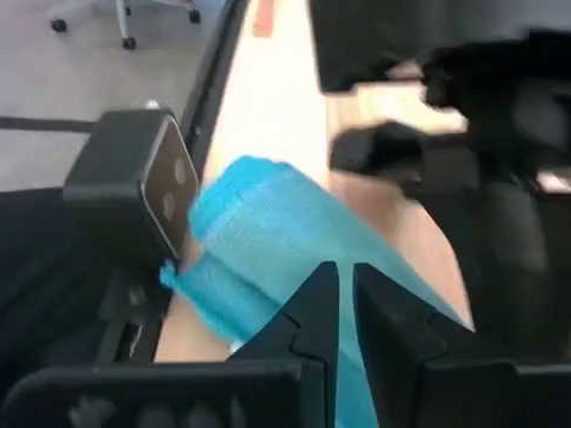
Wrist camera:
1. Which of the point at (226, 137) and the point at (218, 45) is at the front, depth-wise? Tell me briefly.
The point at (226, 137).
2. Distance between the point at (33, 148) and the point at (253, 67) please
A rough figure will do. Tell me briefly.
About 54 inches apart.
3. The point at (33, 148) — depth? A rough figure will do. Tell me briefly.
About 54 inches.
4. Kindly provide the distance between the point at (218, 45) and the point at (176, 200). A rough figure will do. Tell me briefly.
Around 7 inches, point to point.
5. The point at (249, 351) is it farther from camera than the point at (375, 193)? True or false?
false
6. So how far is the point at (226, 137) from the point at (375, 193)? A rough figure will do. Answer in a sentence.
It's about 3 inches.
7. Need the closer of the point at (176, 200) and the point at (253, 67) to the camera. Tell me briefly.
the point at (176, 200)
